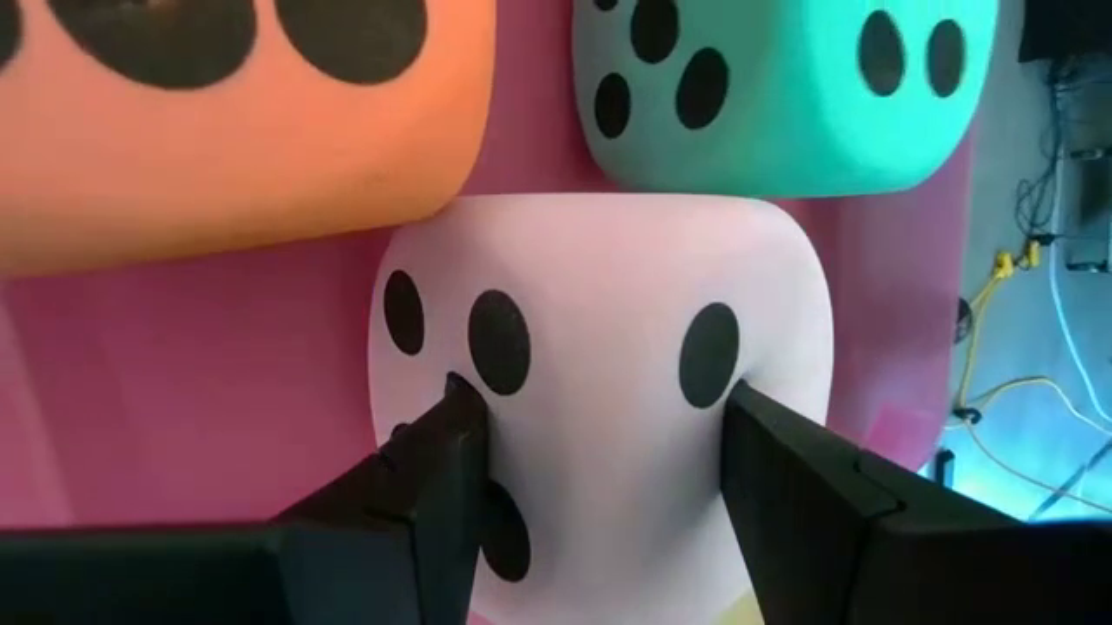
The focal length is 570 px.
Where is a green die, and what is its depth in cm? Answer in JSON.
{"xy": [789, 98], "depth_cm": 11.1}
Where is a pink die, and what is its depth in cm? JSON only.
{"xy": [600, 304], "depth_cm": 8.3}
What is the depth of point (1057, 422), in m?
2.540
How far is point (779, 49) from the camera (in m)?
0.107
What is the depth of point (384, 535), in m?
0.053
